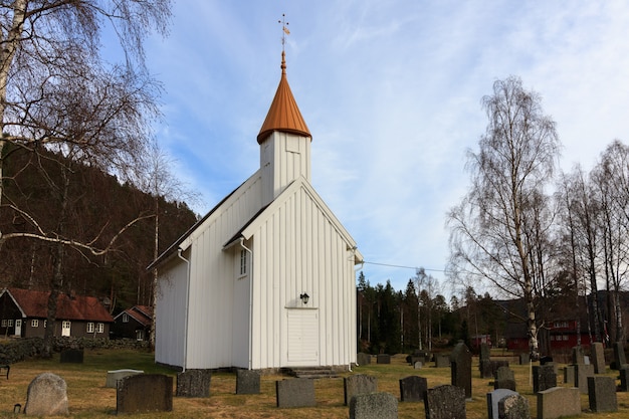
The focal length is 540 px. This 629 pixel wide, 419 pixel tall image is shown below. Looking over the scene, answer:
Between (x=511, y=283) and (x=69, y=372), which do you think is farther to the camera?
(x=511, y=283)

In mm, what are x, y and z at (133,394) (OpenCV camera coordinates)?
(-3618, 3688, 10680)

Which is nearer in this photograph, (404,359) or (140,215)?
(140,215)

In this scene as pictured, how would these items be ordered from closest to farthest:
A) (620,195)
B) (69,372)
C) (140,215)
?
(140,215) < (69,372) < (620,195)

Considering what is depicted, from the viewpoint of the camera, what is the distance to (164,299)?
24797mm

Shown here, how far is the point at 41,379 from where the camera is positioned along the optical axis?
33.3 ft

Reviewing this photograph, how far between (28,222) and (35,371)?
9.44 m

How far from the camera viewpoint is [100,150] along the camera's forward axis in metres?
9.44

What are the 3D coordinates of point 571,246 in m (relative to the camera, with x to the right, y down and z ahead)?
(17.17, 2.49, 35.81)

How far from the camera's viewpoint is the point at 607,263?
36.2m

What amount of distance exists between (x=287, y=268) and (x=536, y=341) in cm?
1401

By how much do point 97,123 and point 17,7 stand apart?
236cm

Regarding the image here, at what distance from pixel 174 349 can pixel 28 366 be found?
592 cm

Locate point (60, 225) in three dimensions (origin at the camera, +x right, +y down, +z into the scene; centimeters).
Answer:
(-665, 42, 1404)

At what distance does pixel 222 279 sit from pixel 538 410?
13024 mm

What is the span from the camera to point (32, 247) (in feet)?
45.2

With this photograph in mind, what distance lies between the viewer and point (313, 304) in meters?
19.5

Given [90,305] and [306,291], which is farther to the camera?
[90,305]

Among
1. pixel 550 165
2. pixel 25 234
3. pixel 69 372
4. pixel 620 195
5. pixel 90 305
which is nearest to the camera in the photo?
pixel 25 234

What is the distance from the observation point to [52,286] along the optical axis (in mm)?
25016

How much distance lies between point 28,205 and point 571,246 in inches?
1310

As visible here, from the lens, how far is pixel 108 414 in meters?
10.5

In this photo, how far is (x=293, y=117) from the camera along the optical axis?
2239 centimetres
